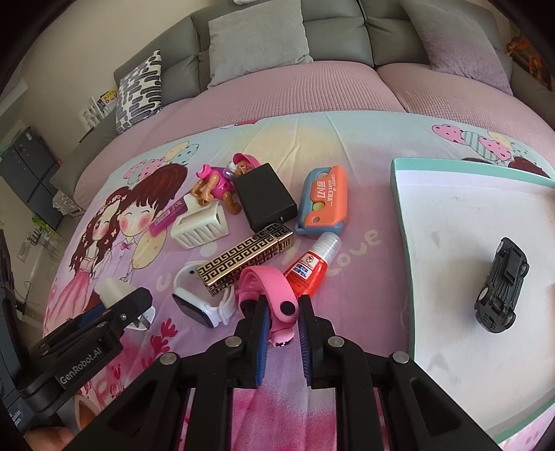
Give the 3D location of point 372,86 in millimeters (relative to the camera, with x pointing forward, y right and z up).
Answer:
(352, 205, 359)

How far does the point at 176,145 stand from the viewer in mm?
370

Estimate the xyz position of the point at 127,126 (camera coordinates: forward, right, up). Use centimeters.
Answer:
(79.9, -83.5, 64.2)

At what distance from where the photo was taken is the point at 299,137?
0.258 meters

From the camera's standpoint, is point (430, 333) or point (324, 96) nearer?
point (430, 333)

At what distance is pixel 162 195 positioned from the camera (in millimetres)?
272

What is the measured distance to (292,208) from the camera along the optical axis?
175mm

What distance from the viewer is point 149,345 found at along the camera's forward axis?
16.0 cm

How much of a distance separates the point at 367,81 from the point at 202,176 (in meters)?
0.473

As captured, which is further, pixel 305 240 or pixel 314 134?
pixel 314 134

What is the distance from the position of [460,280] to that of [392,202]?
9.2 cm

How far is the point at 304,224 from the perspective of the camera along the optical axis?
0.167 meters

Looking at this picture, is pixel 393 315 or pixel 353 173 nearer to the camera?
pixel 393 315

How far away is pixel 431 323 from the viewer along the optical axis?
0.113 metres

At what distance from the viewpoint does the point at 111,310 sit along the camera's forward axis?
0.106m

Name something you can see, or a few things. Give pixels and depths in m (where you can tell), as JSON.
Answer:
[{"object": "black toy car", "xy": [501, 291]}, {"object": "black adapter", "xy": [265, 201], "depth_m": 0.174}, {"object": "gold-and-black patterned case", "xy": [243, 264]}, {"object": "red bottle", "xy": [312, 265], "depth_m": 0.148}, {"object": "pink watch band", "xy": [267, 281]}, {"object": "white smartwatch", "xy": [201, 305], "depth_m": 0.139}]

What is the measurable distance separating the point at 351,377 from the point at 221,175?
0.188m

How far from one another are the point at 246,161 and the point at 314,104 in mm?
244
